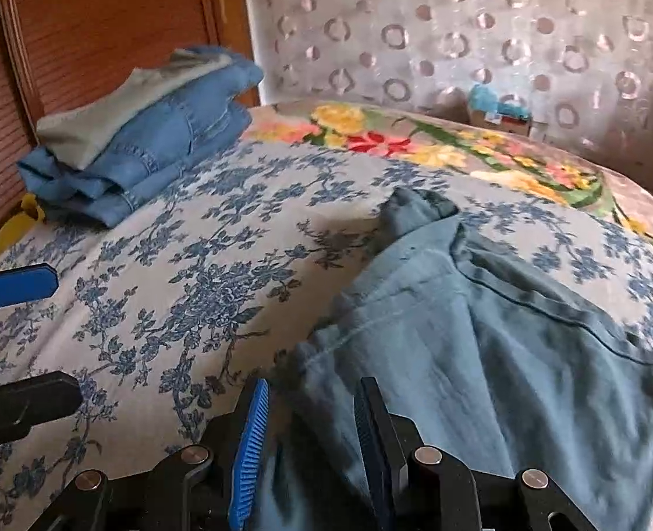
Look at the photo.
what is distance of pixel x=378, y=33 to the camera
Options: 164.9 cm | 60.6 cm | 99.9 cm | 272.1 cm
164.9 cm
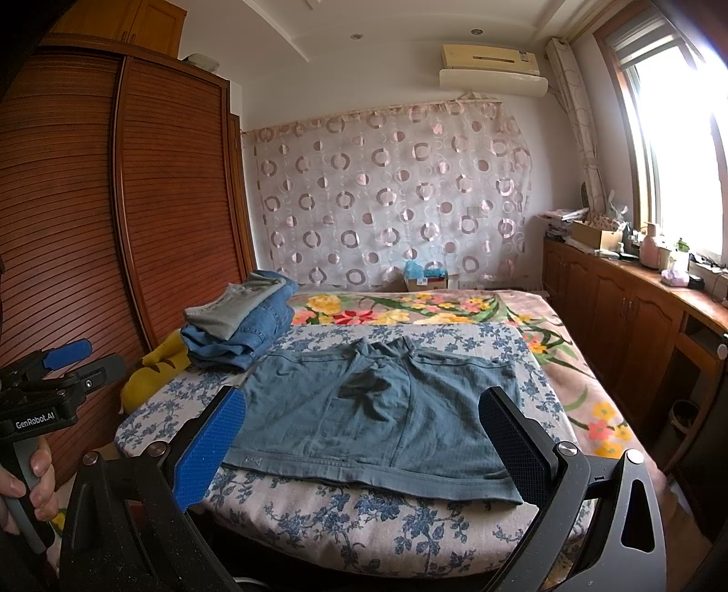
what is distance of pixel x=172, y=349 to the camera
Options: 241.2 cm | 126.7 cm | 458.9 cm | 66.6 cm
66.6 cm
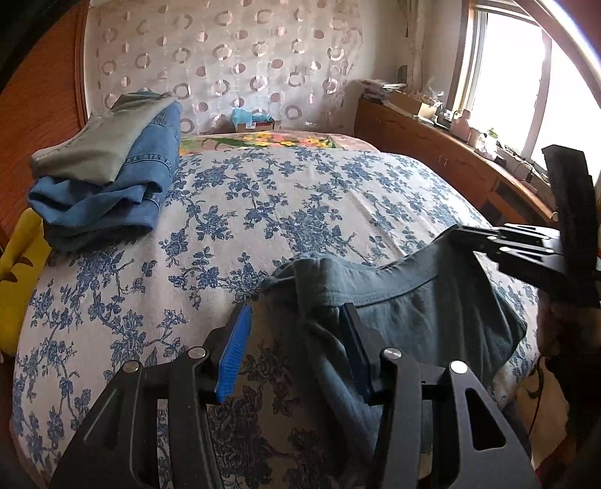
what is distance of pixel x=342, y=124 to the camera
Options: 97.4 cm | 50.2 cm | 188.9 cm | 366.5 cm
188.9 cm
